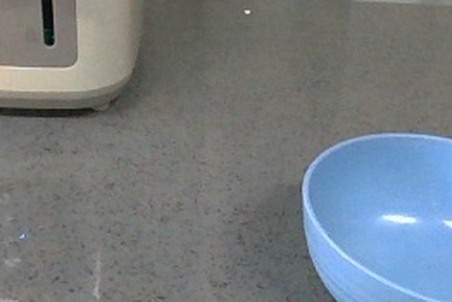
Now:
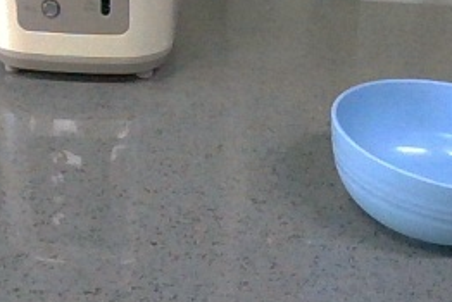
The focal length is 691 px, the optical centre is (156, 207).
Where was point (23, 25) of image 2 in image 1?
out of view
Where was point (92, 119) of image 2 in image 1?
[34, 170]
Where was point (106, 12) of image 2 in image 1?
[50, 43]
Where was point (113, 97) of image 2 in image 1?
[61, 137]
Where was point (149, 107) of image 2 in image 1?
[102, 151]
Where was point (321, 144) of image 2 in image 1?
[297, 199]
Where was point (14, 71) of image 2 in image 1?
out of view
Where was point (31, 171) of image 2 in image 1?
out of view
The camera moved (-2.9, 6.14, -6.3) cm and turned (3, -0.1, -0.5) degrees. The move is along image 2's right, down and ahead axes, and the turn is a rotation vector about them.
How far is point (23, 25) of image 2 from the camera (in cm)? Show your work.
In image 1: out of view, so can't triangulate
Depth by eye ≈ 52.1 cm
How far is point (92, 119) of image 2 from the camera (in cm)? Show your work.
In image 1: (34, 170)
Lens distortion: small
Corrected for the turn = (34, 170) rotated by (-3, 0.1, 0.5) degrees = (36, 205)
Parallax in y = 205 − 119 = 86 px
Pixels from centre = 205 − 207 = -2 px
Depth = (focal length × move down − pixels from centre × move ahead) ÷ parallax = (691 × 6.14 − (-2) × (-6.3)) ÷ 86 = (4242.74 − 12.6) ÷ 86 = 4230.14 ÷ 86 = 49.2 cm
